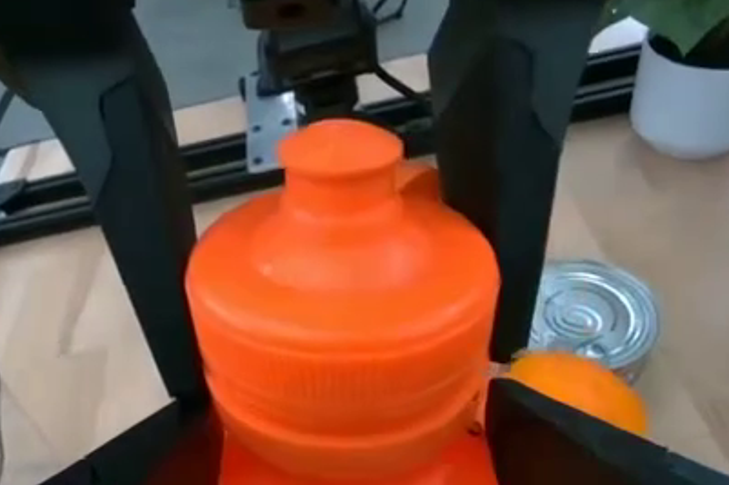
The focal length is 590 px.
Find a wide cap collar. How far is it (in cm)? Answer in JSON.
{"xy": [344, 369], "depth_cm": 7.3}
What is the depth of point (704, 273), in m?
0.384
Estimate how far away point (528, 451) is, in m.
0.089
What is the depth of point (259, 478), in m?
0.094
